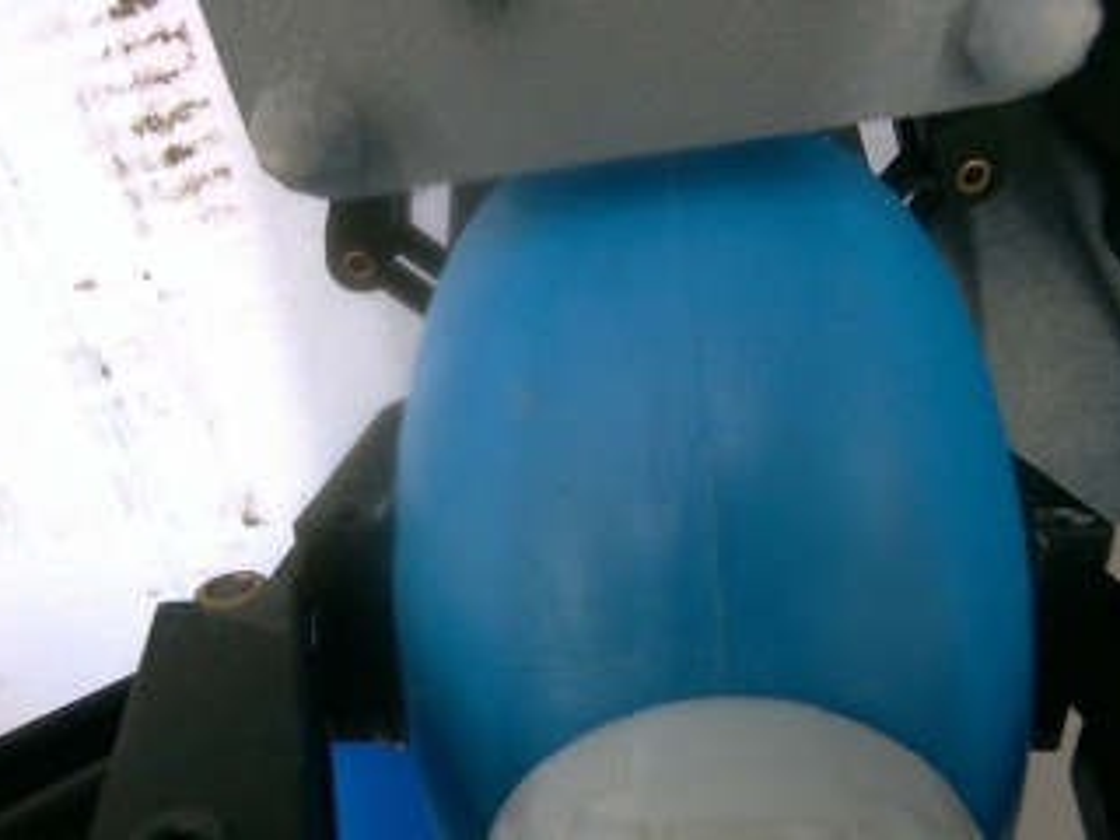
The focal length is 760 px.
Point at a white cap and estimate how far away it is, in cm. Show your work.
Pixel: (733, 768)
Edges: (537, 768), (929, 768)
Span in the image = 929 - 537 = 392 px
Actual span ≈ 3.1 cm
Distance = focal length × actual span / span in the image = 760 × 3.1 / 392 = 6.0 cm
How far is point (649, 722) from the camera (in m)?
0.060
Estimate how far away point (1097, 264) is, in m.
0.345
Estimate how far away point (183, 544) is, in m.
0.305
